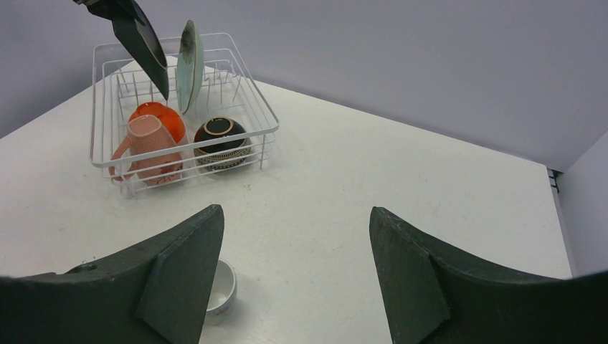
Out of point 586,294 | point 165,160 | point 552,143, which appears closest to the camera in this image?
point 586,294

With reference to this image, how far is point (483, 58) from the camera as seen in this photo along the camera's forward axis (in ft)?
2.044

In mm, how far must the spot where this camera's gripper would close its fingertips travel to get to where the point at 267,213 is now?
417

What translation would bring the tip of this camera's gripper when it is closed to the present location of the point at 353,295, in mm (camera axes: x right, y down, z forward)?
(80, 169, 318)

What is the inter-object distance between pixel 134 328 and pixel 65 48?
0.922 meters

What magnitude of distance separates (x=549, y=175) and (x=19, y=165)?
1.104m

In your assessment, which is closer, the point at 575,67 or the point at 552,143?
the point at 575,67

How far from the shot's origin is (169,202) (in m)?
0.558

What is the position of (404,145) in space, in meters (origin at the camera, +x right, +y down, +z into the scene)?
(0.236, -0.060, 0.717)

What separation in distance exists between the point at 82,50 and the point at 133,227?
55.6cm

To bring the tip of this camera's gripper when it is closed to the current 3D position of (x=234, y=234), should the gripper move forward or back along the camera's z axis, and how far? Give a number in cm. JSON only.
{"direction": "forward", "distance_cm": 37.4}

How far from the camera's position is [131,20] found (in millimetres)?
482

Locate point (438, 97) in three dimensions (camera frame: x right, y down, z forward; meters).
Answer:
(0.314, -0.169, 0.712)

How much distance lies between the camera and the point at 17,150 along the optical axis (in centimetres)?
61.7

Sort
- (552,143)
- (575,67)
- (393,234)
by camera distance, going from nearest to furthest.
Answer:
(393,234)
(575,67)
(552,143)

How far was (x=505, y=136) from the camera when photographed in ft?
2.340

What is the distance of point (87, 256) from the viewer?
47.6cm

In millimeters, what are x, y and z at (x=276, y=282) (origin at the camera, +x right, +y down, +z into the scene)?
(-38, 168, 473)

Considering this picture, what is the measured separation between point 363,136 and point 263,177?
0.264m

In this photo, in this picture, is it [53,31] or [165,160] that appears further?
[53,31]

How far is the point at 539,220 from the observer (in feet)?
1.951

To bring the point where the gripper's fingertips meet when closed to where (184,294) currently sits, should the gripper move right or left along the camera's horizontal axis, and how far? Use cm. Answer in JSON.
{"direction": "left", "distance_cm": 3.4}

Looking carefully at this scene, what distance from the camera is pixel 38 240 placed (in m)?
0.489

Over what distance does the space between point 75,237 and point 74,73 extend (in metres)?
0.507

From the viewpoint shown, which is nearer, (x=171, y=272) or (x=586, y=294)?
(x=586, y=294)

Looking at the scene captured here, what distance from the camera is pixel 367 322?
442 millimetres

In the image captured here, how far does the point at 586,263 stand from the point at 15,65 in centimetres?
119.8
